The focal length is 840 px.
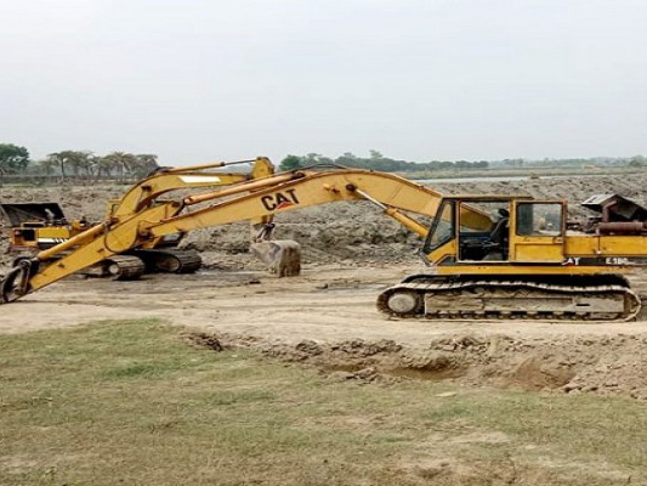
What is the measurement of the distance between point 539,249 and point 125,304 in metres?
7.49

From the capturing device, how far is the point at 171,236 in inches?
797

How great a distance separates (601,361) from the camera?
9218mm

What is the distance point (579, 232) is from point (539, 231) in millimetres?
824

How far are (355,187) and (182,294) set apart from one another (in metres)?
4.20

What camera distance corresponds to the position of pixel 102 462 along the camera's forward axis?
6627 millimetres

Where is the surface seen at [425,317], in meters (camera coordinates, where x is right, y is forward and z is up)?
(1.55, 12.75, -1.14)

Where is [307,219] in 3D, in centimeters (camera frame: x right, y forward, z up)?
(-54, 2842, 80)

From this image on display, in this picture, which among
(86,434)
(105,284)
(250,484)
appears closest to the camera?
(250,484)

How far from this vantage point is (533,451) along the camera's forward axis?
21.8 feet

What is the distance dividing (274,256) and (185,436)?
37.7ft

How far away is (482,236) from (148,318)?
5.34 metres

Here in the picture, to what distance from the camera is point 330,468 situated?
21.0 ft

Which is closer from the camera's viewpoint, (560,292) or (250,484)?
(250,484)

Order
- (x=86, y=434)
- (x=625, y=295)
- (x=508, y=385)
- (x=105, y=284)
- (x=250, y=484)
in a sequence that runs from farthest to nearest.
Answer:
(x=105, y=284) > (x=625, y=295) > (x=508, y=385) > (x=86, y=434) > (x=250, y=484)

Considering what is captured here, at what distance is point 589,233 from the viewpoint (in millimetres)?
12864

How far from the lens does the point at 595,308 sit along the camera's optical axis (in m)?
12.3

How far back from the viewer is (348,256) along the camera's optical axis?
22698 mm

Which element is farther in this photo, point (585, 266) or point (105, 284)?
point (105, 284)

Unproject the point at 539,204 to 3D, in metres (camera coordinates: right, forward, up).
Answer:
(3.22, 12.50, 0.57)

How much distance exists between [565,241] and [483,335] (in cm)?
254

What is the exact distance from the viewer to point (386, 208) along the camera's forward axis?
15.0m

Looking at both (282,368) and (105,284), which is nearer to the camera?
(282,368)
